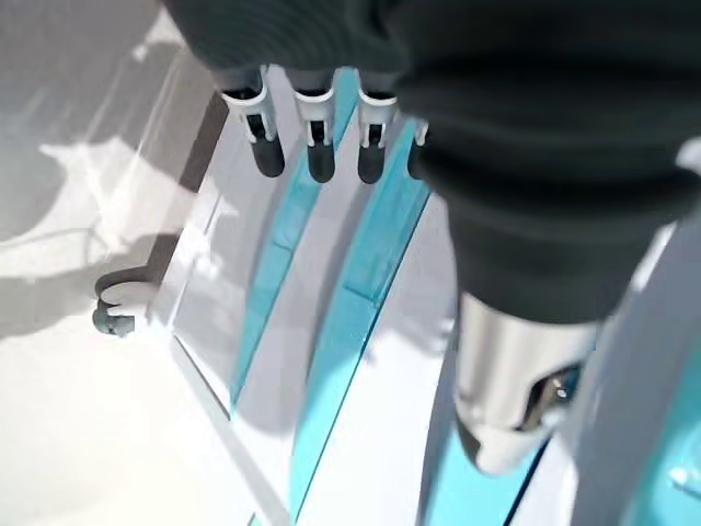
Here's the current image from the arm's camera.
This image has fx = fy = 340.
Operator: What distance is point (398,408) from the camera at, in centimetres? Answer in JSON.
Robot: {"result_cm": 16}
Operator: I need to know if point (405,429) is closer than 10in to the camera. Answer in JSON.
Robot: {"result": true}
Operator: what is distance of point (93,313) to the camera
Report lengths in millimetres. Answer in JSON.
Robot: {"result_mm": 481}
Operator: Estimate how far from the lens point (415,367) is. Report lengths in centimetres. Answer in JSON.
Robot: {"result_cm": 16}
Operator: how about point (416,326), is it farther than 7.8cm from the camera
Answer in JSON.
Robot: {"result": true}
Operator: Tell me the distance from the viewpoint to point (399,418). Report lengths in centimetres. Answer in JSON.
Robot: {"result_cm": 16}
